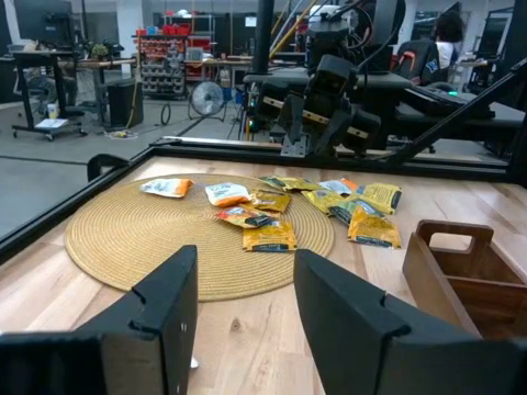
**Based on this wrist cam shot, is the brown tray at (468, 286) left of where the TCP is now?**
no

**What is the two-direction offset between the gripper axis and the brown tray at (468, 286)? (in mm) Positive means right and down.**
211, 123

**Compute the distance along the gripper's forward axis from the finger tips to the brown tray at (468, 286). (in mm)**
173

